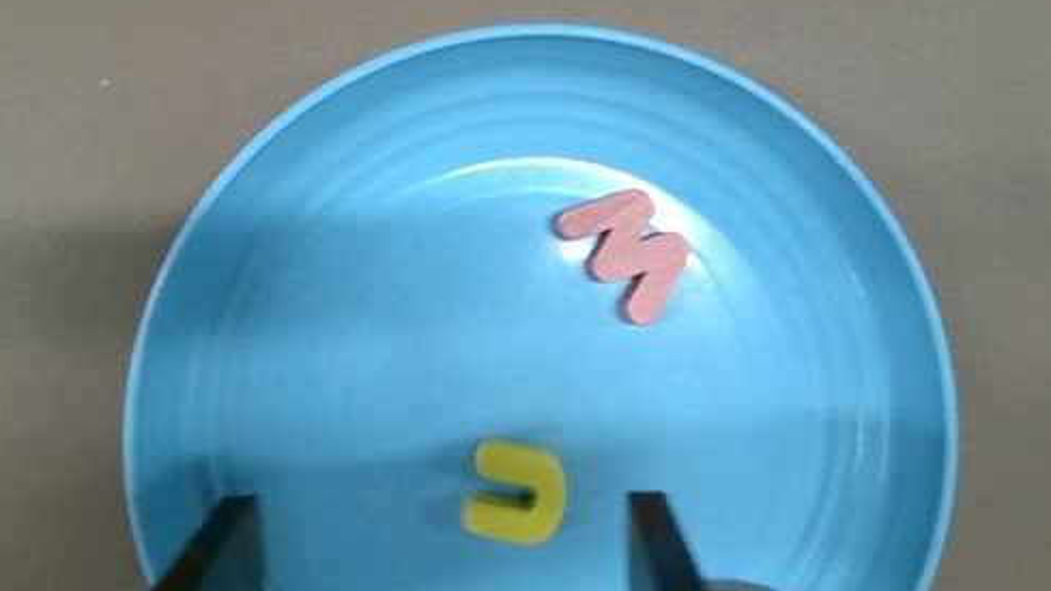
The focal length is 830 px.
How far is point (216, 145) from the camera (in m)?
0.217
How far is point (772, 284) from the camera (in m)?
0.213
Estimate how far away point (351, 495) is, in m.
0.212
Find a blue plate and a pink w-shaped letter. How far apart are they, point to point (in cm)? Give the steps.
Blue plate: pixel (372, 306), depth ≈ 21.2 cm
Pink w-shaped letter: pixel (626, 256), depth ≈ 21.1 cm
Offset across the image ≈ 6.6 cm
Depth offset = 21.2 - 21.1 = 0.1 cm
Total distance = √(offset across the image² + depth offset²) = √(6.6² + 0.1²) = 6.6 cm
